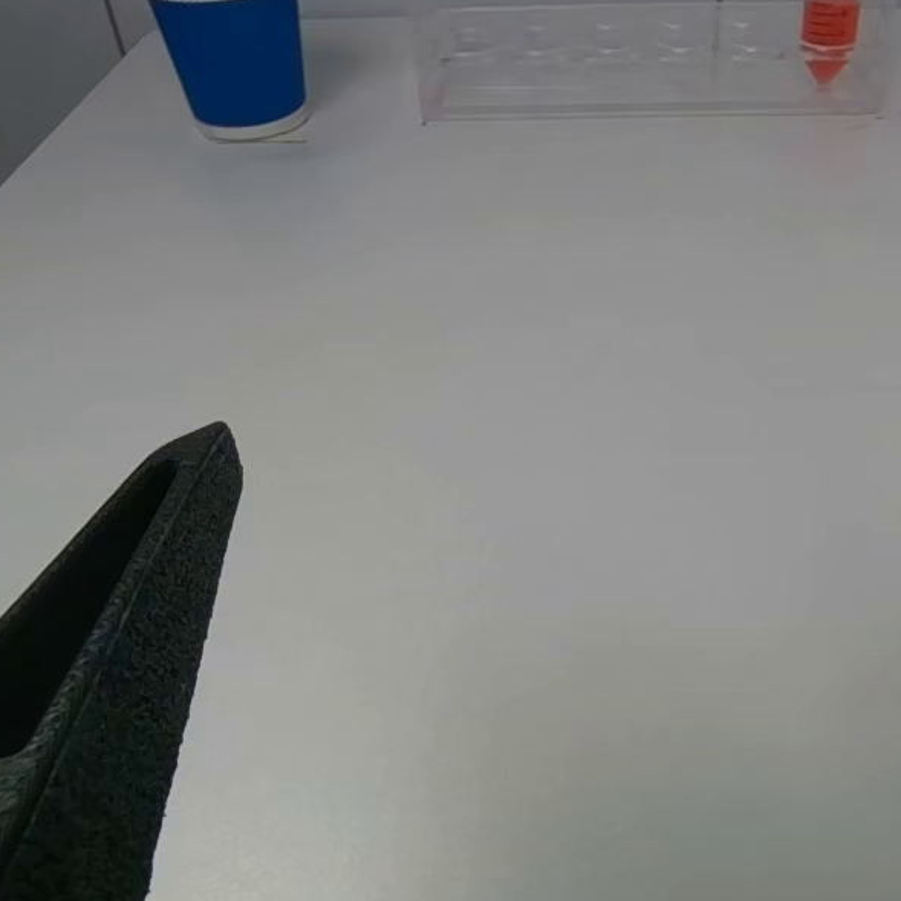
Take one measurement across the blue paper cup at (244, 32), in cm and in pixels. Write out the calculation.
Physical size ≈ 6.5 cm
Edges: (164, 41), (301, 27)
Apparent size = √((301 − 164)² + (41 − 27)²) = 138 px
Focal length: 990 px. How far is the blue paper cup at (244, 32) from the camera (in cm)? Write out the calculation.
Depth = focal length × physical size ÷ apparent size = 990 × 6.5 ÷ 138 = 46.6 cm
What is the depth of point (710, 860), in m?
0.225
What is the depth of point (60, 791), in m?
0.075
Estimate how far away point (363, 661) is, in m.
0.270
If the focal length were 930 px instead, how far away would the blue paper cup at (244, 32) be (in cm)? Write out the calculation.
Depth = focal length × physical size ÷ apparent size = 930 × 6.5 ÷ 138 = 43.8 cm
